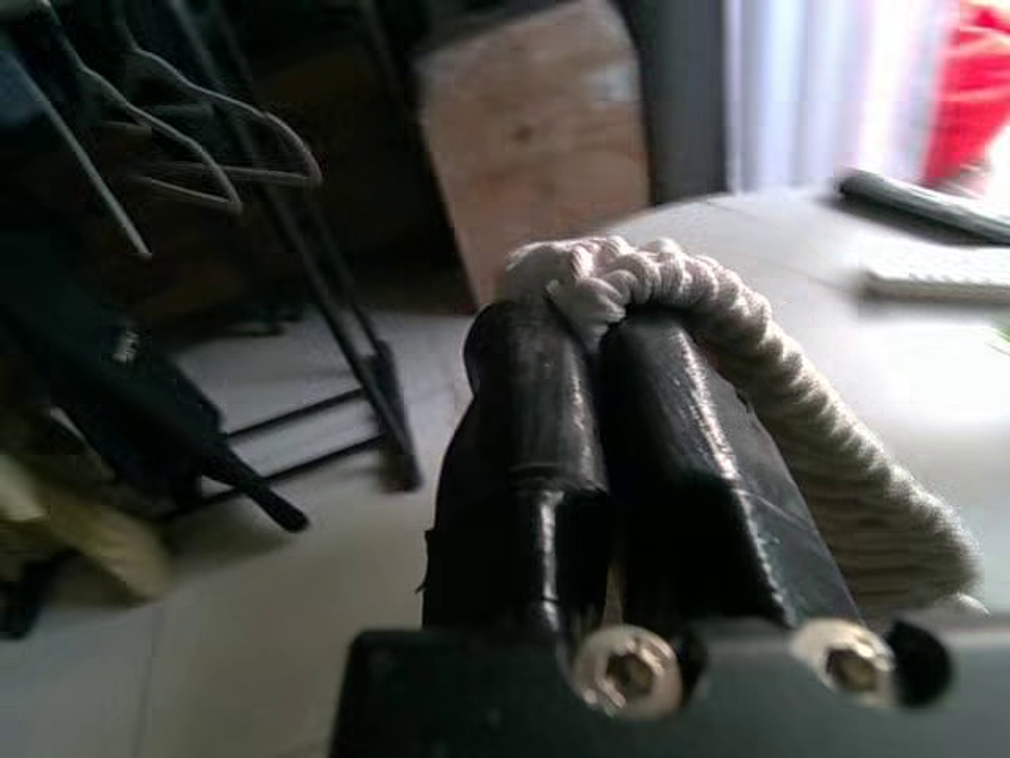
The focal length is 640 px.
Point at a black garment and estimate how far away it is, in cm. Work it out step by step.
Location: (142, 414)
Edges: (82, 432), (169, 361)
Size in the image = √((169 - 82)² + (432 - 361)²) = 112 px
Actual size ≈ 14.4 cm
Depth = focal length · actual size / size in the image = 640 · 14.4 / 112 = 82.3 cm
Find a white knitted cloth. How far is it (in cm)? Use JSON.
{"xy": [868, 509], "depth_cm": 10.2}
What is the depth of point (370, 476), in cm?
106.6
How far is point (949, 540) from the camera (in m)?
0.103
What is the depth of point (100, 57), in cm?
63.6
